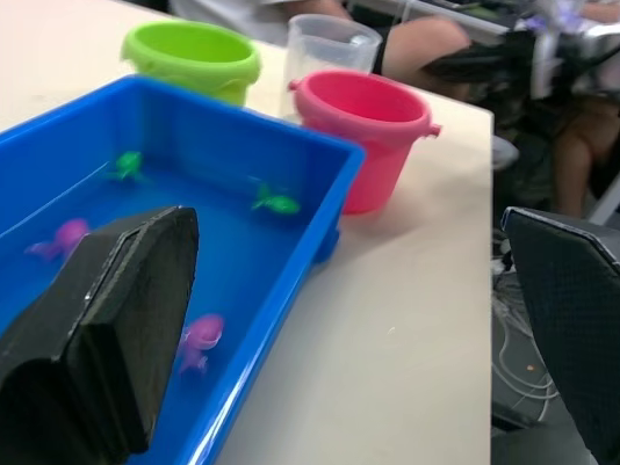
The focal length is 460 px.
which one closer to camera, pixel (317, 444) or pixel (151, 87)? Reply in plain English.
That's pixel (317, 444).
which one closer to camera, pixel (184, 363) or pixel (71, 261)? Reply in plain English.
That's pixel (71, 261).
which one closer to camera, pixel (167, 319) or pixel (408, 150)? Reply in plain English.
That's pixel (167, 319).
Find the depth of pixel (482, 210). In centimetres, please. Reply in plain English.
The depth is 42.8 centimeters.
What distance is there between pixel (71, 261) and pixel (151, 87), in centimetres? Reply in plain English.
Best guess: 30.2 centimeters.
Judging from the image, how far is pixel (167, 319) from pixel (184, 363), in centimetres? Reply in plain English.
Straight line: 15.9 centimeters.
